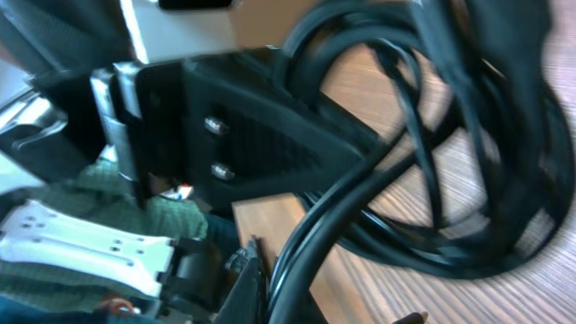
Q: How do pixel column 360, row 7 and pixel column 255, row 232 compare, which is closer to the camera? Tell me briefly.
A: Pixel column 360, row 7 is closer to the camera.
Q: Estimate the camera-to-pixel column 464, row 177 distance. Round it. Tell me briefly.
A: Roughly 31cm.
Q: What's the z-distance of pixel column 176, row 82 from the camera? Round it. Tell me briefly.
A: 13cm or so.
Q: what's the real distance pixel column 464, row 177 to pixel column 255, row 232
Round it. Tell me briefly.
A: Straight line: 43cm.
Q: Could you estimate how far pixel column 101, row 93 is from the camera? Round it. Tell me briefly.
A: Roughly 13cm.
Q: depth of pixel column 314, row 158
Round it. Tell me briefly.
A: Looks like 12cm.
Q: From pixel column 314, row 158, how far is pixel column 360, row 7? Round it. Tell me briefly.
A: That's roughly 5cm.
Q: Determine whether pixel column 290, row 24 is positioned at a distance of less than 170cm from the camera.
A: Yes
